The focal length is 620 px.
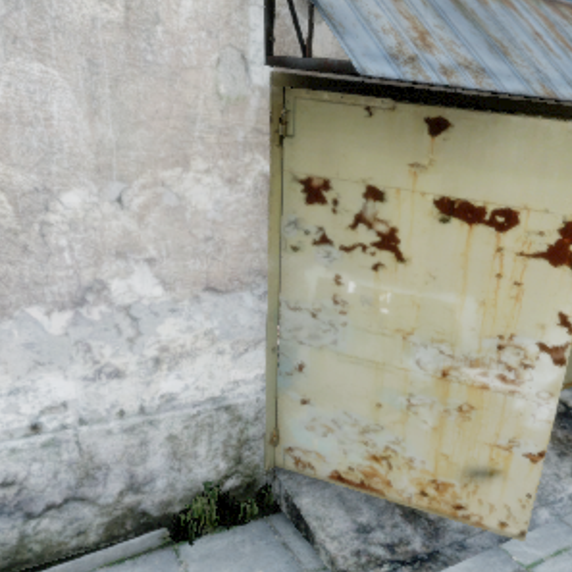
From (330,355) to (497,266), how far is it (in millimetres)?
1895

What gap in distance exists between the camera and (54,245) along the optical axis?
5.27m

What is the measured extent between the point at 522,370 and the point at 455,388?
660 mm

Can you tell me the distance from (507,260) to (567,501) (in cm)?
362

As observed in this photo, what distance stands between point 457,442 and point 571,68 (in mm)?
3532

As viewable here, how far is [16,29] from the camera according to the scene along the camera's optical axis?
4.82m

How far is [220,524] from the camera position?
645cm

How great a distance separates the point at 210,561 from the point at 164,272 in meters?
2.81

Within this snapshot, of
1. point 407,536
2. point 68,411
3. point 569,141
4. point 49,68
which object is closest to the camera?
point 569,141

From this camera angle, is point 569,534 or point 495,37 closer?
point 495,37

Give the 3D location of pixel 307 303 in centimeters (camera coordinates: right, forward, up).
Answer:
(24, 608, -19)

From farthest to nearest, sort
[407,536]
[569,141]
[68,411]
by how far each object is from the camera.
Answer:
[407,536] → [68,411] → [569,141]

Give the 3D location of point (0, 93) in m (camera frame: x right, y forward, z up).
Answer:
(-1.88, 4.87, 1.26)

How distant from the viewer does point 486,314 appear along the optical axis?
5.20m

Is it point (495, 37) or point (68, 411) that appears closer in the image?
point (495, 37)

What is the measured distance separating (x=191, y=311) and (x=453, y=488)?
3043 mm

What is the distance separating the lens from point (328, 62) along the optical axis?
4.62 m

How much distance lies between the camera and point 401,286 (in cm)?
554

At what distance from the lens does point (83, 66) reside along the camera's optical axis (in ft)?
16.5

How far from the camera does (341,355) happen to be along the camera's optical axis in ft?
19.8

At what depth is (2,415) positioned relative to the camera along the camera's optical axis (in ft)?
17.9

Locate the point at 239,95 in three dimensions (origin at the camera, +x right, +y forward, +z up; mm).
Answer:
(-325, 5561, 1537)

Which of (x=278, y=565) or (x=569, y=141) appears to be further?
(x=278, y=565)
